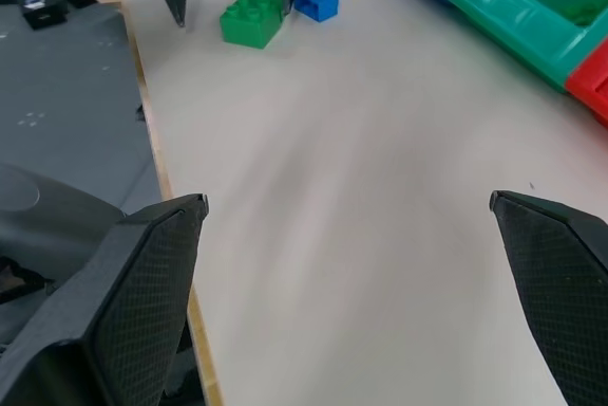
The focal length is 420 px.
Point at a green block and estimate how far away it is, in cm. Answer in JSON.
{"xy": [249, 23], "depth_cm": 27.2}
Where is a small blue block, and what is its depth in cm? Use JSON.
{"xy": [315, 2], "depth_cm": 29.8}
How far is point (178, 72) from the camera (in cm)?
26.4
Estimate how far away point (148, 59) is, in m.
0.272
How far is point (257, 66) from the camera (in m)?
0.269
